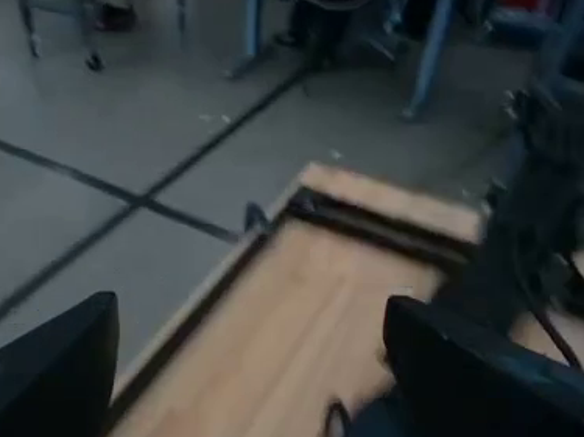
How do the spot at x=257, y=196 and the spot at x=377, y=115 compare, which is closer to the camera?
The spot at x=257, y=196 is nearer the lens.

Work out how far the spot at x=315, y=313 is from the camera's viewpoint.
Approximately 0.74 m.

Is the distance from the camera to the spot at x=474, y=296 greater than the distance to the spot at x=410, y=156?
No

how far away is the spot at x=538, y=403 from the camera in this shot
Roughly 0.07 m from the viewpoint.

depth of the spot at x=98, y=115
Around 3.03 m.

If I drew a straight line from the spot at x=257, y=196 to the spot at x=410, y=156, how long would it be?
They're about 0.94 m apart.

